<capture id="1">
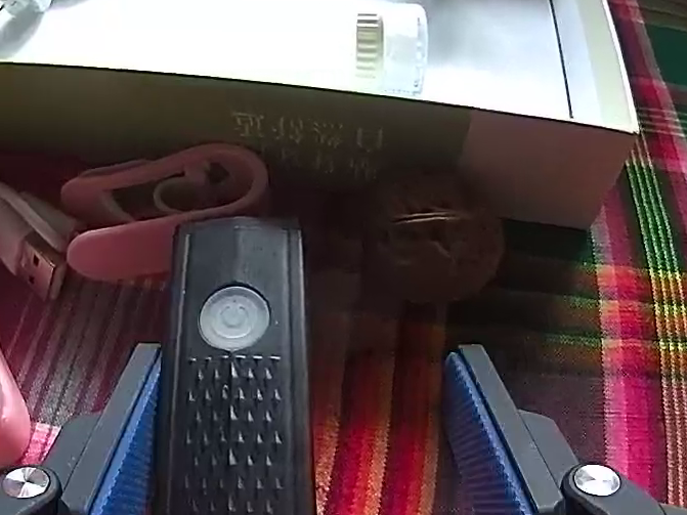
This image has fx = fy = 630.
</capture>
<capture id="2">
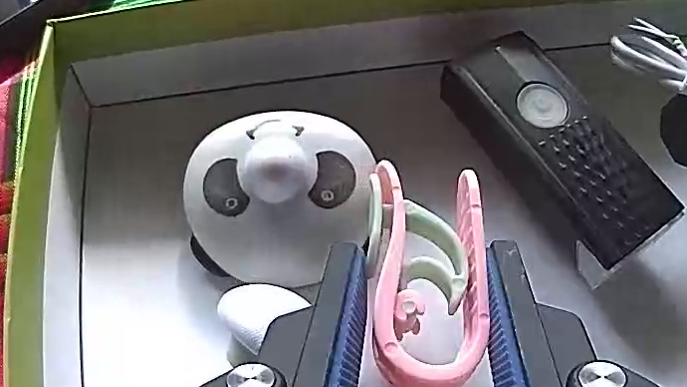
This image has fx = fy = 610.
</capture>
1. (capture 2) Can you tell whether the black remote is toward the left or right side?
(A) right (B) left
A
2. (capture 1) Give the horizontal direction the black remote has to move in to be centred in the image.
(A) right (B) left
A
